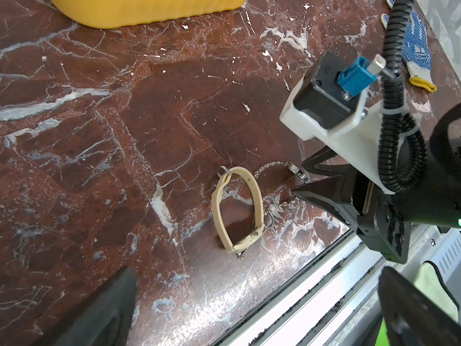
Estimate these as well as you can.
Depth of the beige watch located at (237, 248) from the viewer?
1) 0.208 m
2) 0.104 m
1) 0.208 m

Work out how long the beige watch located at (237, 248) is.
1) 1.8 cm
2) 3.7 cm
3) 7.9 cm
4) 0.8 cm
3) 7.9 cm

